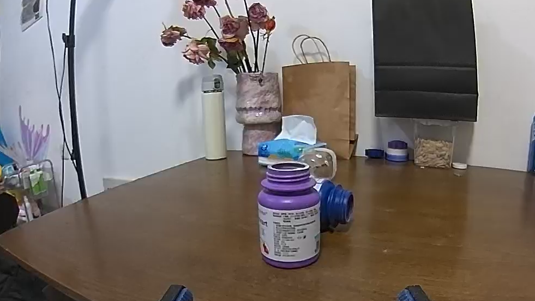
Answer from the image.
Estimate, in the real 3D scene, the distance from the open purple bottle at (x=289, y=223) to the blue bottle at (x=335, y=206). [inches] approximately 3.8 inches
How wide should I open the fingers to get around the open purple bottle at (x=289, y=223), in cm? approximately 6.3 centimetres
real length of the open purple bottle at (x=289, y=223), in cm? approximately 10.8 centimetres
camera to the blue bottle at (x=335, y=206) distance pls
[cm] approximately 40.0 centimetres
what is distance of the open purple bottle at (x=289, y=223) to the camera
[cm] approximately 32.0 centimetres
